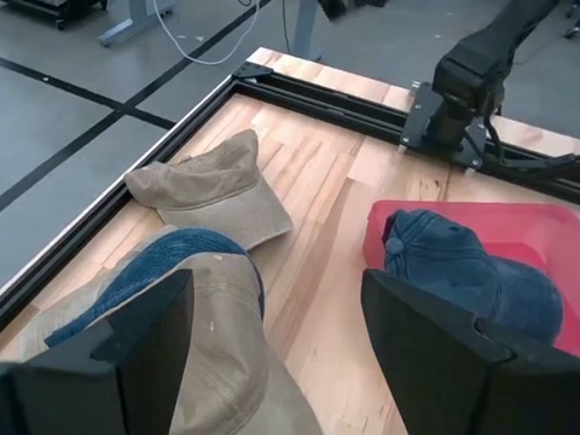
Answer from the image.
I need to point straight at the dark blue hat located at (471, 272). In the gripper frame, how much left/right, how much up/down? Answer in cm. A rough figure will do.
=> 21 to the right / 12 down
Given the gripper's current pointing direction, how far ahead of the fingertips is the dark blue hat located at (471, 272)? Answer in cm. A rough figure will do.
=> 25
